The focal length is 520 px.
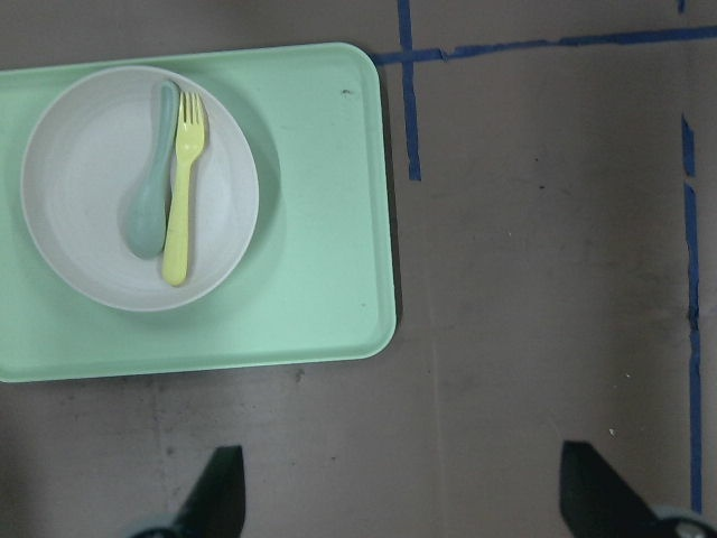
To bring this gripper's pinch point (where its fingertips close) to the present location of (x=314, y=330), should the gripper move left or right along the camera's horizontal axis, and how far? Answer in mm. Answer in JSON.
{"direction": "left", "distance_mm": 53}

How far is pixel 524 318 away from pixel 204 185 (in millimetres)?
301

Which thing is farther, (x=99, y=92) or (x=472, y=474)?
(x=472, y=474)

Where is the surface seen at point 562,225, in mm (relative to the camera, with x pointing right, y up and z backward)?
(176, 39, -450)

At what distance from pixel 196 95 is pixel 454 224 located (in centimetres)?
24.0

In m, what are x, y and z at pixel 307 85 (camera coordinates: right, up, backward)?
(-0.045, 0.157, -0.441)

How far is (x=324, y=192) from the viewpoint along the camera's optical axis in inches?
17.63

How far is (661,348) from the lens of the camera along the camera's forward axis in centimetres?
46.0

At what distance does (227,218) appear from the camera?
0.448 m

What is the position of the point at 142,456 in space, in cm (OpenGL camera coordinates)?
(-19.7, -16.8, -47.1)

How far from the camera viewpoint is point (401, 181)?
0.447m

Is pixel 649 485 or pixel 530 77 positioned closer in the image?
pixel 530 77

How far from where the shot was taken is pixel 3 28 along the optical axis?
1.431 ft

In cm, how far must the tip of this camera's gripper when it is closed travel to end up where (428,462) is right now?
33.5

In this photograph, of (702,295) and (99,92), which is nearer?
(99,92)

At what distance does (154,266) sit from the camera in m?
0.453

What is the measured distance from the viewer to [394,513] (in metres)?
0.475

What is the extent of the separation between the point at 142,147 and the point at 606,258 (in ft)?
1.348

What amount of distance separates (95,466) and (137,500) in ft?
0.159

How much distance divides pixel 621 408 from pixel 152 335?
0.422 meters

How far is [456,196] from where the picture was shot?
0.448m

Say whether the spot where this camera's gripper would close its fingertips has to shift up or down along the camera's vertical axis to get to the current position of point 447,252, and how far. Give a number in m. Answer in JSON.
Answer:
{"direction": "up", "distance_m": 0.074}

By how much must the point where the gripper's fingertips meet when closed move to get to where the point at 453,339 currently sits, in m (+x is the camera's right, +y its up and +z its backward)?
(0.070, -0.003, -0.300)

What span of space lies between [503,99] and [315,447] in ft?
1.137

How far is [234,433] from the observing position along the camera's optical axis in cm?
46.8
